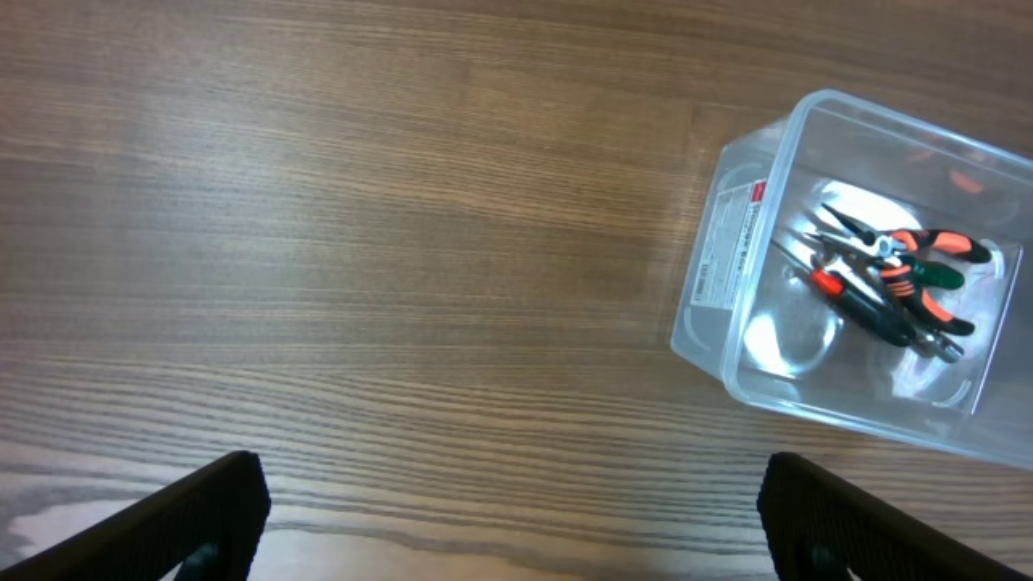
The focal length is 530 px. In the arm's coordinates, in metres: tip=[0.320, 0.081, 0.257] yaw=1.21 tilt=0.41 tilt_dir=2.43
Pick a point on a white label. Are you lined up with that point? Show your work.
White label: at (736, 204)
Spot straight below the gripper: (457, 313)
Offset right in the image ≈ 0.172 m
Offset up in the image ≈ 0.074 m
Image right, in the arm's axes = (cos(yaw), sin(yaw)) = (cos(1.21), sin(1.21)) = (0.353, 0.936)
Image up, in the arm's axes = (-sin(yaw), cos(yaw)) = (-0.936, 0.353)
Move = offset right × image right + offset up × image up = 0.172 × (0.353, 0.936) + 0.074 × (-0.936, 0.353) = (-0.009, 0.187) m
Target = tip + move = (0.320, 0.081) + (-0.009, 0.187) = (0.311, 0.268) m
Length of the move = √((-0.009)² + 0.187²) = 0.187 m
Lined up (within 0.02 m)? 0.187 ≥ 0.02, so no
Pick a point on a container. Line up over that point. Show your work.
Container: at (851, 155)
Spot straight below the gripper: (457, 313)
Offset right in the image ≈ 0.291 m
Offset up in the image ≈ 0.117 m
Image right, in the arm's axes = (cos(yaw), sin(yaw)) = (cos(1.21), sin(1.21)) = (0.353, 0.936)
Image up, in the arm's axes = (-sin(yaw), cos(yaw)) = (-0.936, 0.353)
Move = offset right × image right + offset up × image up = 0.291 × (0.353, 0.936) + 0.117 × (-0.936, 0.353) = (-0.007, 0.314) m
Target = tip + move = (0.320, 0.081) + (-0.007, 0.314) = (0.313, 0.395) m
Length of the move = √((-0.007)² + 0.314²) = 0.314 m
Lined up before the move (within 0.02 m)? 0.314 ≥ 0.02, so no
